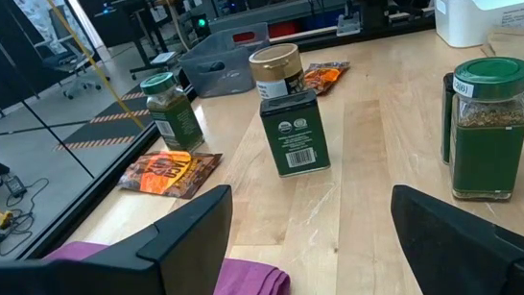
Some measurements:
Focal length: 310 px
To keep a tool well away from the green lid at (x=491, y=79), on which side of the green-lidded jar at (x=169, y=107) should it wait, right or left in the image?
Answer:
left
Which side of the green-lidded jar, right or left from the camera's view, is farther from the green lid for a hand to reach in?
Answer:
left
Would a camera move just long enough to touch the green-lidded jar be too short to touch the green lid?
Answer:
no
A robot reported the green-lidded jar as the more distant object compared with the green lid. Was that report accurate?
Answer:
yes
